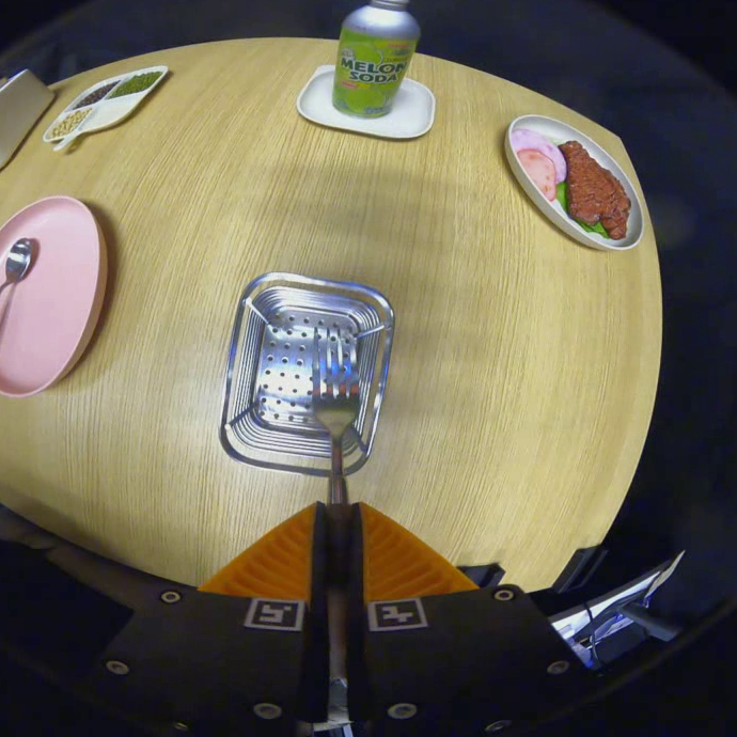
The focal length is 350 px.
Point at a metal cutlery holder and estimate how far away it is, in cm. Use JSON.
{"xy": [248, 394], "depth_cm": 25.9}
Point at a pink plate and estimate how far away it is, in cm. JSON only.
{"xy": [60, 288], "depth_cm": 24.2}
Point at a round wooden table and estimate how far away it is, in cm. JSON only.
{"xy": [503, 394], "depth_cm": 27.7}
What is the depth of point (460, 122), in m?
0.264
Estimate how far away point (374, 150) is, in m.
0.262
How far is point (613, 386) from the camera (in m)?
0.284
